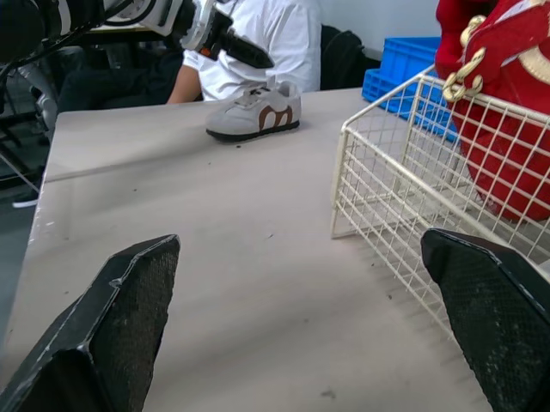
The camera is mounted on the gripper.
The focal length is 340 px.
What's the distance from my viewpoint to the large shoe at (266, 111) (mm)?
Approximately 492 millimetres.
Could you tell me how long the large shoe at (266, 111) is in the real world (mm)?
Approximately 148 millimetres.
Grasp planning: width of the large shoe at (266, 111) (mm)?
Approximately 70 millimetres.
